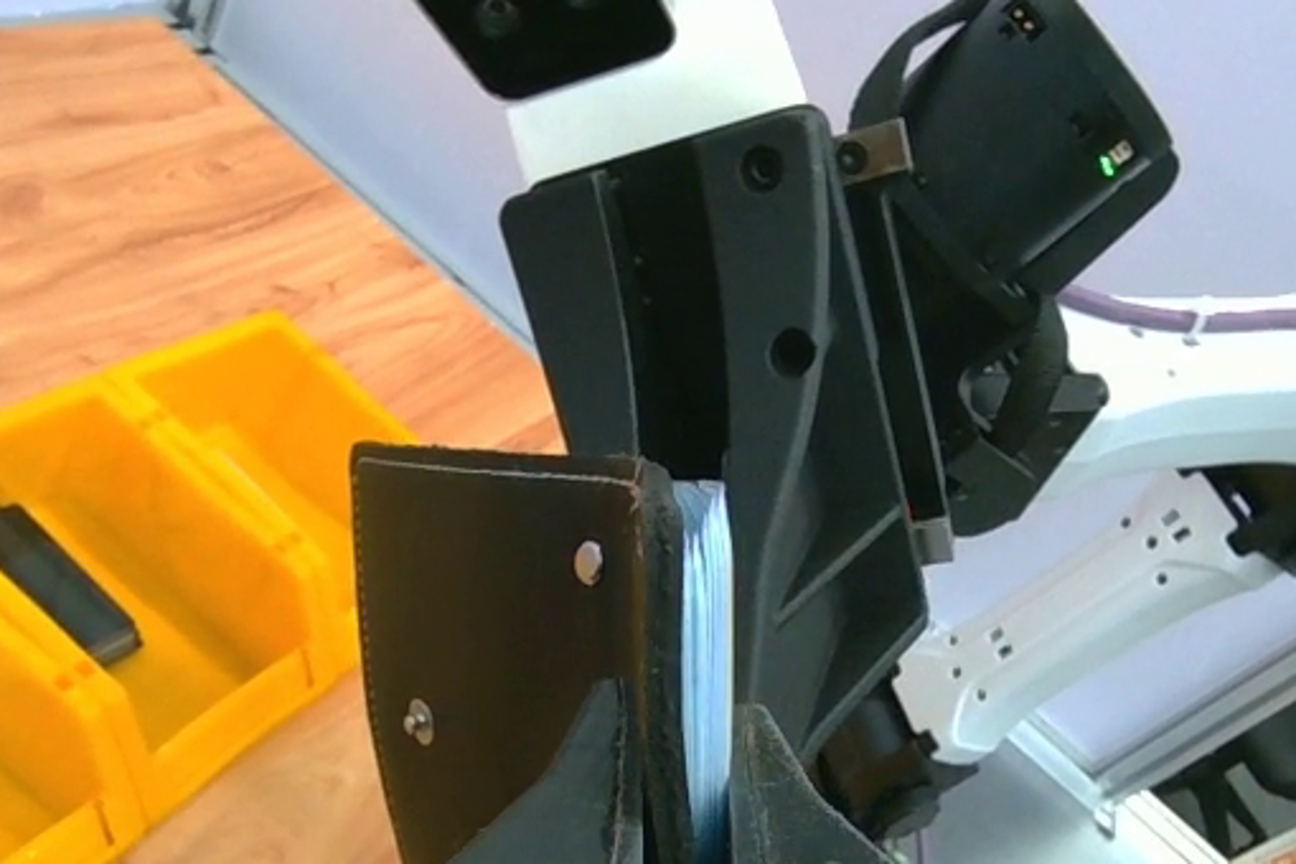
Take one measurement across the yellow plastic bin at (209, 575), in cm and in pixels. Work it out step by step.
True size ≈ 18.0 cm
Edge pixels: (0, 411), (265, 729)
Size in pixels = √((265 - 0)² + (729 - 411)²) = 414 px
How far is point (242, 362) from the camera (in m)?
0.61
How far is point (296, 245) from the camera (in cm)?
78.2
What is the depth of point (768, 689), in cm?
18.0
